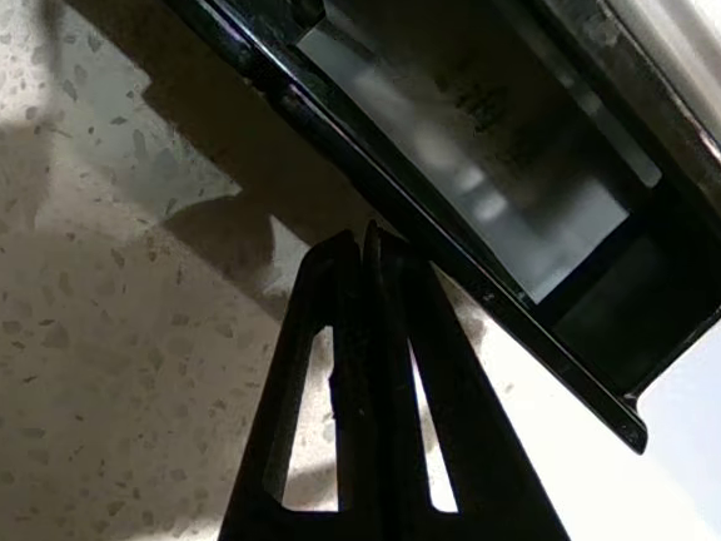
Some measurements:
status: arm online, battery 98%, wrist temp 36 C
Input: How far away does pixel (205, 337) sit from the point where this was shot? Use inches. Number only.
Output: 7.0
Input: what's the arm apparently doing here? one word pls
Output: Approaching
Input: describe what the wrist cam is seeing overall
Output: Two black gripper fingers point up from the bottom of the view, with their tips close to the edge of a dark, shiny framed object. The object sits at an angle on the right and has a pale, reflective panel inside its frame. The surface on the left is pale and speckled, with dark shadows across it.
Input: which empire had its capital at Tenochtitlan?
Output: The Aztec Empire
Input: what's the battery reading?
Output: The battery is at 98%.
Input: How much distance separates the camera from pixel (657, 273)? Use inches. Number only.
Output: 5.6
Input: I need to know which is nearer the camera, the point located at (457, 134) or pixel (132, 306).
Output: point located at (457, 134)
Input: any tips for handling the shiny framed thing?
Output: Approach slowly, use light contact
Input: Quick check: how far is pixel (44, 49) from the point located at (457, 134)? Use inches. Number only.
Output: 3.1
